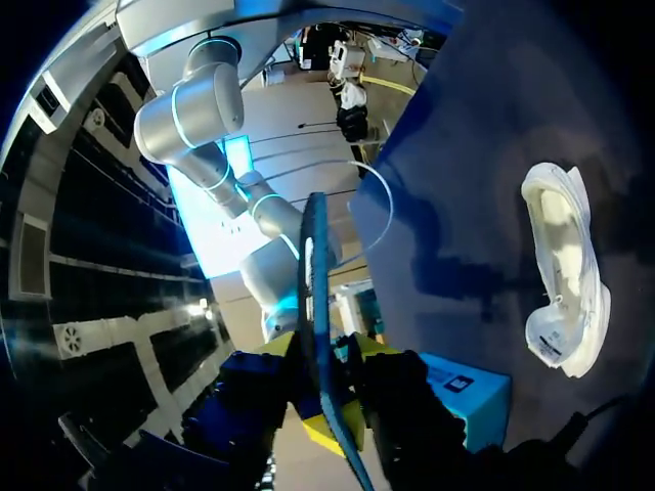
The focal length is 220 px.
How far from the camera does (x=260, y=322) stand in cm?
203.6

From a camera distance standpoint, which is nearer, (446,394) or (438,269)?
(446,394)

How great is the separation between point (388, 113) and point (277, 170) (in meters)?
1.247

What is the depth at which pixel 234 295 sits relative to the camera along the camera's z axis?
2003mm

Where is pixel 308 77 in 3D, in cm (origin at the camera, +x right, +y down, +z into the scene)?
(-21.9, -226.1, 214.9)

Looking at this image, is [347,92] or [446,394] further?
[347,92]

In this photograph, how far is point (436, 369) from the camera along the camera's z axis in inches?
17.85

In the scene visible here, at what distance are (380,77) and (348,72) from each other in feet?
1.354

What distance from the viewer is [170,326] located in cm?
393.4

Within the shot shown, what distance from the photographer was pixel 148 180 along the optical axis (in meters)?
4.035

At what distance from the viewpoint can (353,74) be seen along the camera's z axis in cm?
170.0

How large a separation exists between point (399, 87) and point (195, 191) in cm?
176.0

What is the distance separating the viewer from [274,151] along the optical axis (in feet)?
6.979

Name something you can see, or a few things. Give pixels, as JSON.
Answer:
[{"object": "shoe", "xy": [564, 270]}, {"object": "insole", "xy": [316, 308]}]

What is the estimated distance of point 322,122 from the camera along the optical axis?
2231 mm

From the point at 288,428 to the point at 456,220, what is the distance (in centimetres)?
264.5

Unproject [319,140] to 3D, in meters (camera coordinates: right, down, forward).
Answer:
(-0.062, -1.240, 2.219)

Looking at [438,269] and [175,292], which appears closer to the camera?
[438,269]
